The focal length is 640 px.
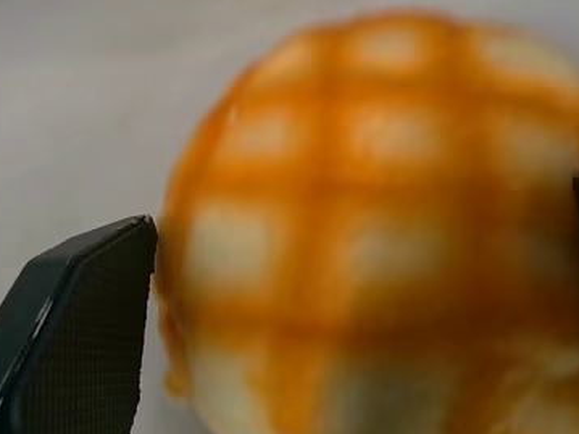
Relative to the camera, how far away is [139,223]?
0.308 feet

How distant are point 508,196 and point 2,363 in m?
0.06

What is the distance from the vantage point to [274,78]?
96 millimetres

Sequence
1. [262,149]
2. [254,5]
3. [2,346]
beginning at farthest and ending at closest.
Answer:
[254,5]
[262,149]
[2,346]

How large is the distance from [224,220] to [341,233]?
0.02 metres

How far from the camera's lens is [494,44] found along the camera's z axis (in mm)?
93

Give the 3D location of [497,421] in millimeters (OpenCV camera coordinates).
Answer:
(25, 25, 78)

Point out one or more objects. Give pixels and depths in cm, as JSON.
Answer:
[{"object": "snack", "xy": [391, 296], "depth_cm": 7.7}]

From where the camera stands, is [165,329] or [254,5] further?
[254,5]

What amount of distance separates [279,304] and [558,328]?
0.04 metres

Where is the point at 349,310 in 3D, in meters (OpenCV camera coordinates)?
(0.007, 0.011, 0.078)

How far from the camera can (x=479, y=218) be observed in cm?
8.1

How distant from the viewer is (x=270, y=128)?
0.298 ft

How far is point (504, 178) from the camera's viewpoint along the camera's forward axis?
0.273 ft

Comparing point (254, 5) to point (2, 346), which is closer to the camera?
point (2, 346)

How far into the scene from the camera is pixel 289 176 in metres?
0.09

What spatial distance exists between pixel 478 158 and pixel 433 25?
2.6 cm

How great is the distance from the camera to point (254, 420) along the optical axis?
0.277 ft
